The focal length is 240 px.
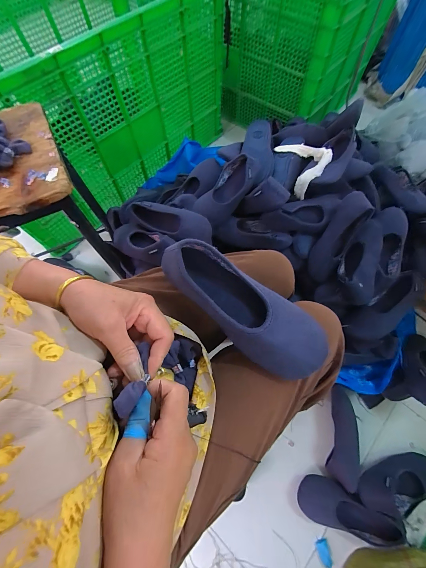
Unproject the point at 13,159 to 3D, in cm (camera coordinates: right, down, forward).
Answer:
(-37.5, -23.4, 45.5)

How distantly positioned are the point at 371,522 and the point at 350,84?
1.72 metres

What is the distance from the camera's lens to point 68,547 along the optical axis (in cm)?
13.2

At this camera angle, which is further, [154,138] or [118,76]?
[154,138]

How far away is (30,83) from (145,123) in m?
0.38

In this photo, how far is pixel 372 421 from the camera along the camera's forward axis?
724mm

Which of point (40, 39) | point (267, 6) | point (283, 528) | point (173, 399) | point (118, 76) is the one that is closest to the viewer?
point (173, 399)

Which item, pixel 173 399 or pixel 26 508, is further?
pixel 173 399

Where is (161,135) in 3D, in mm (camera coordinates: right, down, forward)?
(-212, -611, 995)

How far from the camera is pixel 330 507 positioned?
60.5 centimetres

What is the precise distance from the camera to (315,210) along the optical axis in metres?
0.70

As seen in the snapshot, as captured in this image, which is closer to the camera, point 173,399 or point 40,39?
point 173,399

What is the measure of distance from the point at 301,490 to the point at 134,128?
1267 mm

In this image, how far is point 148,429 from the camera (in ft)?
0.69

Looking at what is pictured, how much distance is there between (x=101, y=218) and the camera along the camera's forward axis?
2.889 ft

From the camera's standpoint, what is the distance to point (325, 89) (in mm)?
1063

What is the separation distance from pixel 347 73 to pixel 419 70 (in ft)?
1.28

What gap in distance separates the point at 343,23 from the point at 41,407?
1202mm

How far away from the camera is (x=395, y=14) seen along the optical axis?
4.603 feet

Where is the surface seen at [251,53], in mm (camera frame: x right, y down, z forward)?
(163, -967, 1015)

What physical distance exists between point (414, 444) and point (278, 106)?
1365mm

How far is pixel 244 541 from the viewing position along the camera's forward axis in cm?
62.2

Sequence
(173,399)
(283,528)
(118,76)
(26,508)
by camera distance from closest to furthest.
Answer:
(26,508), (173,399), (283,528), (118,76)
